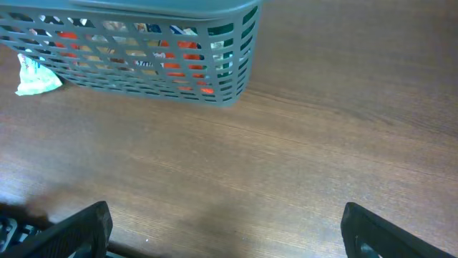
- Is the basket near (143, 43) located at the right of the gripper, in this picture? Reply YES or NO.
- NO
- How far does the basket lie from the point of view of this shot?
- ~25.2 centimetres
